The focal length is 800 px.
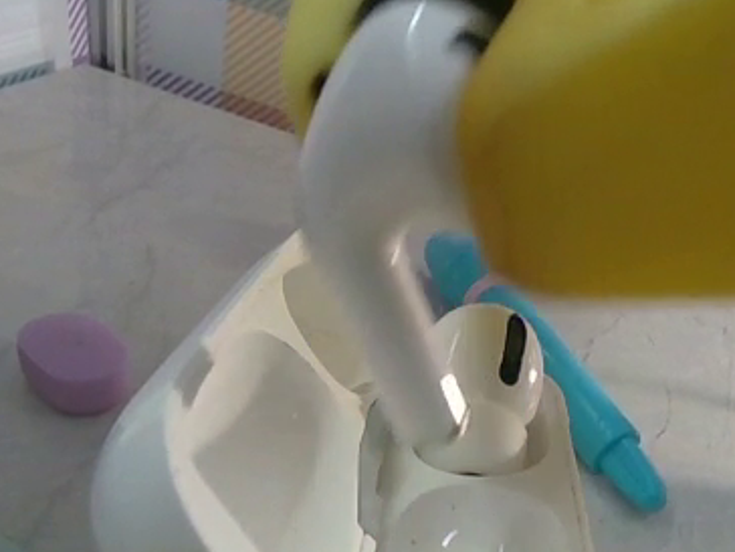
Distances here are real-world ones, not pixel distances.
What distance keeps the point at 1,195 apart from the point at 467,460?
0.553 metres

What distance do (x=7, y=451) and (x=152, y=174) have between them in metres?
0.297

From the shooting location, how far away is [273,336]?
7.6cm

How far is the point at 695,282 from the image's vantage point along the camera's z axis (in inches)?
1.84

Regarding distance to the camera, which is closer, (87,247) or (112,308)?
(112,308)

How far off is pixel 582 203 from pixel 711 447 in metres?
0.452

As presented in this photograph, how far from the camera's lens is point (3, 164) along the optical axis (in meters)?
0.598

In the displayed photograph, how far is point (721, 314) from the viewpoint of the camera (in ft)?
1.899

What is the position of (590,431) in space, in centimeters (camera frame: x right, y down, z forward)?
(11.7, 8.2, 40.3)

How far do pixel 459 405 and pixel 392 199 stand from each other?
0.032m

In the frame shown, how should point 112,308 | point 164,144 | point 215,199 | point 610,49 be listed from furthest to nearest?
point 164,144, point 215,199, point 112,308, point 610,49

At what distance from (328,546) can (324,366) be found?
2.5 cm

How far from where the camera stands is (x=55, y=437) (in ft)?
1.249

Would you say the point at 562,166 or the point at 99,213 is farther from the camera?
the point at 99,213

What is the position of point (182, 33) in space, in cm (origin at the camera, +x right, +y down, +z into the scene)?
(-18.2, -24.2, 83.4)

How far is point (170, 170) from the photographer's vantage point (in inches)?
25.04

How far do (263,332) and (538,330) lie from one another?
0.401 meters

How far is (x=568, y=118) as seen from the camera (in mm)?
41

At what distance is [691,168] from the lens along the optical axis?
0.042 meters

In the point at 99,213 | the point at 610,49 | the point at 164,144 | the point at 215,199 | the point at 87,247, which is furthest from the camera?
the point at 164,144

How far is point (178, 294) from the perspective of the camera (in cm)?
49.3

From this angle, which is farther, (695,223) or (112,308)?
(112,308)

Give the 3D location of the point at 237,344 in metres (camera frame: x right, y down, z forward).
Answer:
(-0.011, 0.006, 0.069)
